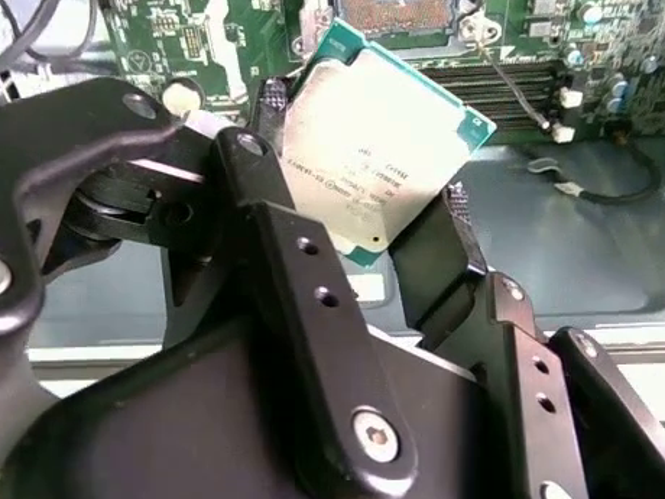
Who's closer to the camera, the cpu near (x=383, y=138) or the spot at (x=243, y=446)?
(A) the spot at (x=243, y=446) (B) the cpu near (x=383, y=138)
(A)

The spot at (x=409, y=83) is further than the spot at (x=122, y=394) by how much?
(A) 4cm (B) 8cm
(B)

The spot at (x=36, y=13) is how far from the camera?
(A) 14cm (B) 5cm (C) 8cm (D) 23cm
(D)

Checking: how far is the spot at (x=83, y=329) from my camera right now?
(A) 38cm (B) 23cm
(B)

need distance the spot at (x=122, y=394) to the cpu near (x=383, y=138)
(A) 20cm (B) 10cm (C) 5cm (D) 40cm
(B)

